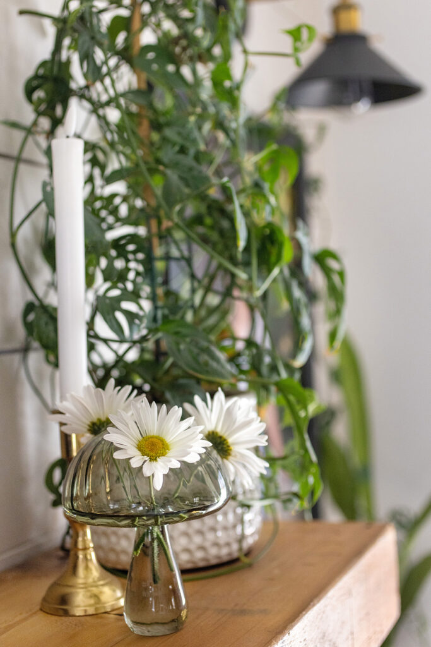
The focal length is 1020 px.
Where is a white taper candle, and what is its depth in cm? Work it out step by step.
Location: (69, 257)
Edges: (69, 109), (74, 392)
Span in pixels = sqrt((74 - 69)^2 + (392 - 109)^2) = 283 px
Physical span: about 22.0 cm
Distance from the camera = focal length * physical span / span in pixels = 1020 * 22.0 / 283 = 79.3 cm
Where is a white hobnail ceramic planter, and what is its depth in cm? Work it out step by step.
Location: (189, 538)
Edges: (96, 551), (260, 528)
Span in pixels = sqrt((260 - 96)^2 + (551 - 528)^2) = 166 px
Physical span: about 13.7 cm
Distance from the camera = focal length * physical span / span in pixels = 1020 * 13.7 / 166 = 84.2 cm
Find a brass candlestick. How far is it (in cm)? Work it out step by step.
Location: (82, 568)
Edges: (69, 434), (86, 614)
Span in pixels = sqrt((86 - 69)^2 + (614 - 434)^2) = 181 px
Physical span: about 13.8 cm
Distance from the camera = focal length * physical span / span in pixels = 1020 * 13.8 / 181 = 77.8 cm
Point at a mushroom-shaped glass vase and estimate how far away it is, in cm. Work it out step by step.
Location: (150, 517)
Edges: (103, 438), (175, 630)
Span in pixels = sqrt((175 - 103)^2 + (630 - 438)^2) = 205 px
Physical span: about 14.3 cm
Distance from the camera = focal length * physical span / span in pixels = 1020 * 14.3 / 205 = 71.2 cm
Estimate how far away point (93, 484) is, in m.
0.709
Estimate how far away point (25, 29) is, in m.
0.940
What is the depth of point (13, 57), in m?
0.923
